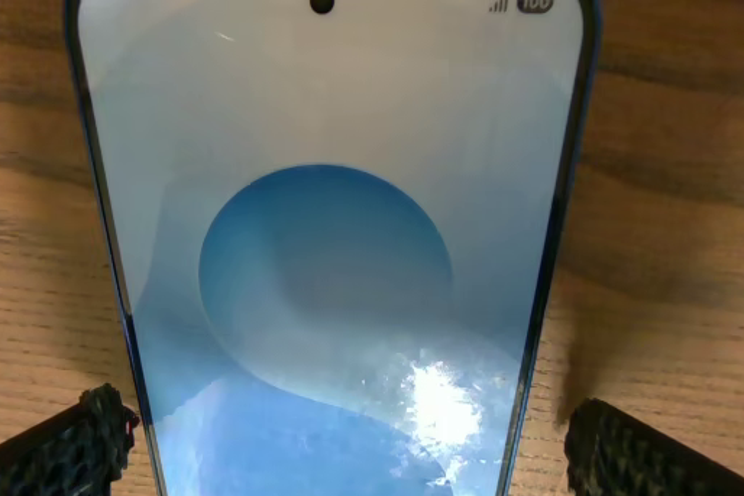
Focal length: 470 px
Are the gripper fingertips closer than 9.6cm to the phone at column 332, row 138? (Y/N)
Y

